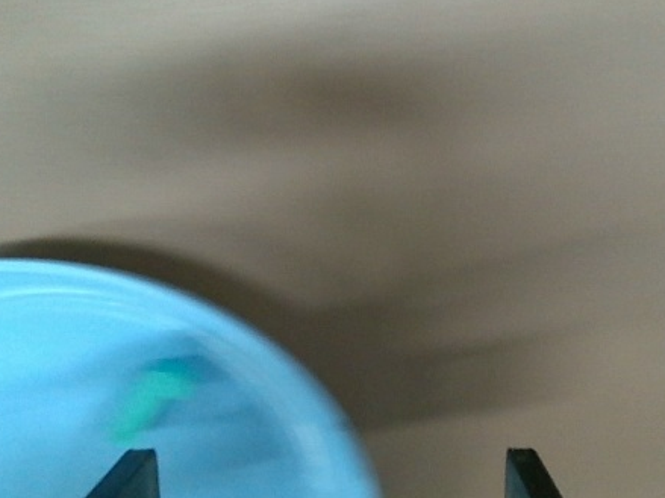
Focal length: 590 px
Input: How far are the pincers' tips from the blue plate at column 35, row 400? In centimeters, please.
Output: 10.2cm
